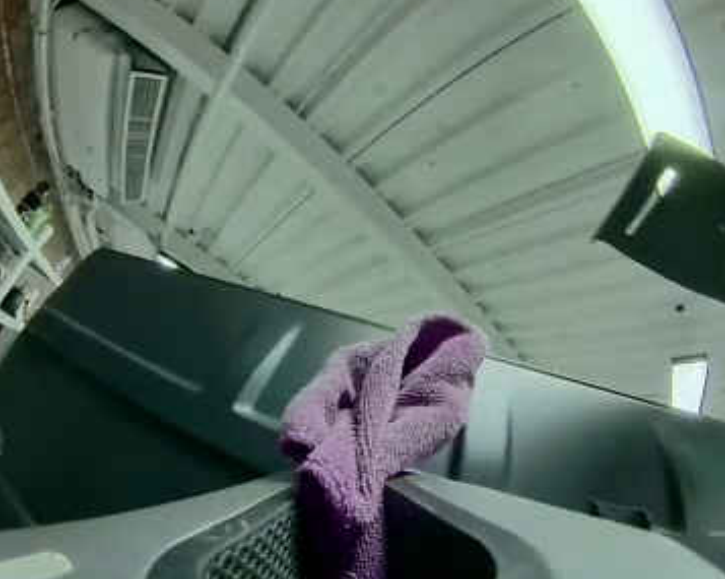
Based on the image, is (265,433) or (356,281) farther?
(356,281)

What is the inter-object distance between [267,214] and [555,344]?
2315 millimetres

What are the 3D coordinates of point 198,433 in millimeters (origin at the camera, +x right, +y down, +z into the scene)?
(-93, 81, 150)

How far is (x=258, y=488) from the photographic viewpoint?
0.079m

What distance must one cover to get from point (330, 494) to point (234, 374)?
0.127 meters

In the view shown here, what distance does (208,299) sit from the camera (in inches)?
9.64

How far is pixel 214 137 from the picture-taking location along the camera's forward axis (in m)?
1.655

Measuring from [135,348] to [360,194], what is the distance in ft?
4.729

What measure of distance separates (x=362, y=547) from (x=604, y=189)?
158.4cm

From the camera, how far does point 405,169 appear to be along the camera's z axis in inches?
57.36

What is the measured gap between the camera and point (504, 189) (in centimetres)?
134.8

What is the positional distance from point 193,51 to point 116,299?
142.4 cm

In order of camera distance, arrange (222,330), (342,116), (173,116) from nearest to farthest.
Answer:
(222,330), (342,116), (173,116)

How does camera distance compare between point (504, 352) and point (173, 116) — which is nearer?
point (173, 116)

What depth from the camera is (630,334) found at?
5.527 feet

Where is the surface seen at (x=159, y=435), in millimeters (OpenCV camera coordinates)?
(-121, 86, 151)

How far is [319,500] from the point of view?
0.267ft

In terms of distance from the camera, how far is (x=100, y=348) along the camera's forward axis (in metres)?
0.197

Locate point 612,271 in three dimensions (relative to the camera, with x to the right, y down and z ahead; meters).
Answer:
(1.356, -0.120, 1.421)

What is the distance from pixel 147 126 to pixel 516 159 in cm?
187.0

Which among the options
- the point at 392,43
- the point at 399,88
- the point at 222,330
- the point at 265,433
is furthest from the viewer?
the point at 399,88

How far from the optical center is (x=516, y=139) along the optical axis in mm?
1141

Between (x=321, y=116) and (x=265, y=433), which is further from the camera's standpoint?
(x=321, y=116)
